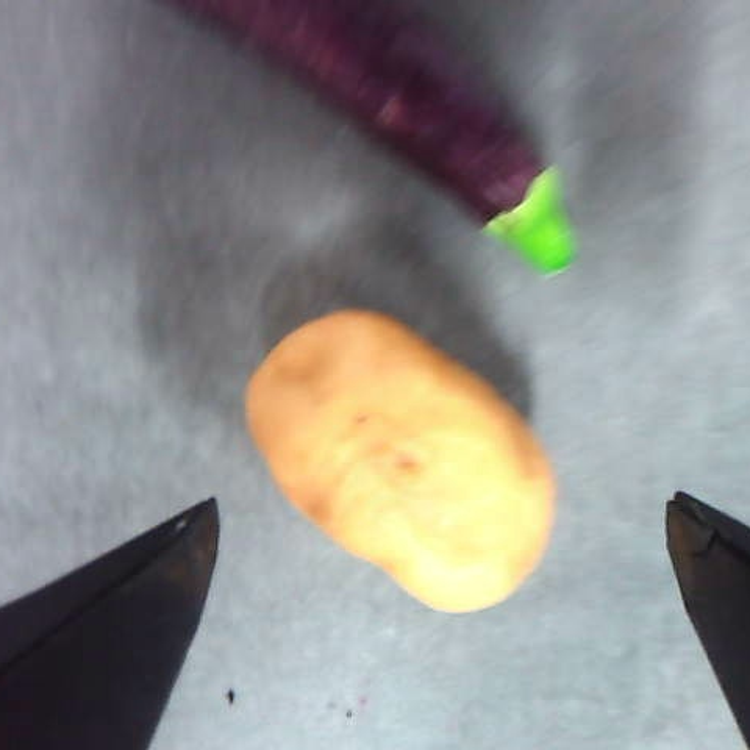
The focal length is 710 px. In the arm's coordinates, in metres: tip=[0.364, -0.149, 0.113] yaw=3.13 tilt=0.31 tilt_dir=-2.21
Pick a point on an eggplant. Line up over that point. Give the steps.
Eggplant: pixel (375, 61)
Going straight down, the gripper lands at: (410, 462)
Gap right in the image ≈ -0.004 m
Gap up in the image ≈ 0.103 m
Image right, in the arm's axes = (cos(yaw), sin(yaw)) = (cos(3.13), sin(3.13)) = (-1.000, 0.012)
Image up, in the arm's axes = (-sin(yaw), cos(yaw)) = (-0.012, -1.000)
Move = gap right * image right + gap up * image up = -0.004 * (-1.000, 0.012) + 0.103 * (-0.012, -1.000) = (0.003, -0.103) m
Goal = tip + move = (0.364, -0.149) + (0.003, -0.103) = (0.367, -0.252) m
Distance to move = sqrt(0.003^2 + (-0.103)^2) = 0.103 m
Lined up to begin with (within 0.02 m)? 0.103 >= 0.02, so no
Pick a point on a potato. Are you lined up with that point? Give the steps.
Potato: pixel (386, 441)
Going straight down, the gripper lands at: (410, 462)
Gap right in the image ≈ -0.006 m
Gap up in the image ≈ 0.005 m
Image right, in the arm's axes = (cos(yaw), sin(yaw)) = (cos(3.13), sin(3.13)) = (-1.000, 0.012)
Image up, in the arm's axes = (-sin(yaw), cos(yaw)) = (-0.012, -1.000)
Move = gap right * image right + gap up * image up = -0.006 * (-1.000, 0.012) + 0.005 * (-0.012, -1.000) = (0.006, -0.005) m
Goal = tip + move = (0.364, -0.149) + (0.006, -0.005) = (0.370, -0.154) m
Distance to move = sqrt(0.006^2 + (-0.005)^2) = 0.008 m
Lined up (within 0.02 m)? 0.008 < 0.02, so yes
